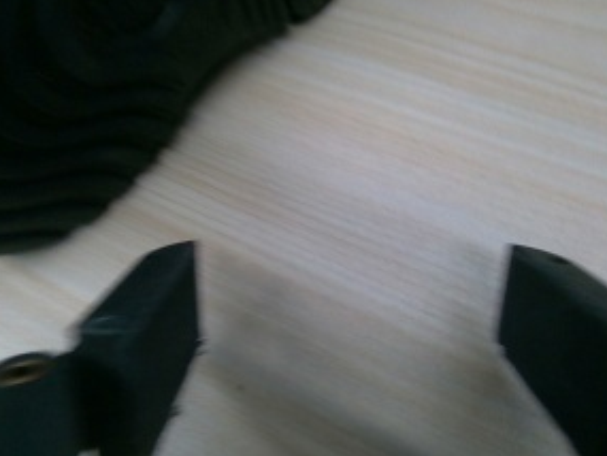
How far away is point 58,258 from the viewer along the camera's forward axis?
0.410 feet

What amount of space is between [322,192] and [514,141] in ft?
0.188

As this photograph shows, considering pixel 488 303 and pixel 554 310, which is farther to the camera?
pixel 488 303

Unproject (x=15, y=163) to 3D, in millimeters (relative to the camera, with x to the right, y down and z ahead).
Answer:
(-62, -14, 100)

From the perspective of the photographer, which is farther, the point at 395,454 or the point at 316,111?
the point at 316,111

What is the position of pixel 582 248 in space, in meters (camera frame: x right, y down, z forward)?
(0.072, 0.005, 0.119)

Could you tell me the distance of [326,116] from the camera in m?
0.140

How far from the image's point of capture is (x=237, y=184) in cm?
13.2

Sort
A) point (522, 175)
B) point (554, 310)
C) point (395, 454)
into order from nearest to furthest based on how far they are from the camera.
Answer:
point (554, 310) < point (395, 454) < point (522, 175)

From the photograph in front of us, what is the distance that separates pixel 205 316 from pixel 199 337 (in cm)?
2.8

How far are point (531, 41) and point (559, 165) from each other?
4.5 cm

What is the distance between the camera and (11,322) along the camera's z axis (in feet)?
0.387

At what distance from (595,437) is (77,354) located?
0.074 m

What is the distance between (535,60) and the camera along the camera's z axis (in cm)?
14.4

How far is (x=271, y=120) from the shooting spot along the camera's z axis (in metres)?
0.140

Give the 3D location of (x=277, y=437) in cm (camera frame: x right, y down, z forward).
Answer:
(-0.6, 4.8, 10.5)

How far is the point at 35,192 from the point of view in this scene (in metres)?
0.108

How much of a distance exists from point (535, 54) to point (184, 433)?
0.148m

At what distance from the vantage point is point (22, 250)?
118mm

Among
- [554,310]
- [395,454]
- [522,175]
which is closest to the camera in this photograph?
[554,310]

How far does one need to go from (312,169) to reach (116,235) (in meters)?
0.057

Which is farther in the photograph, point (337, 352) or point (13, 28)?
point (337, 352)

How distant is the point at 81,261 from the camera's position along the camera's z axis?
0.409 ft
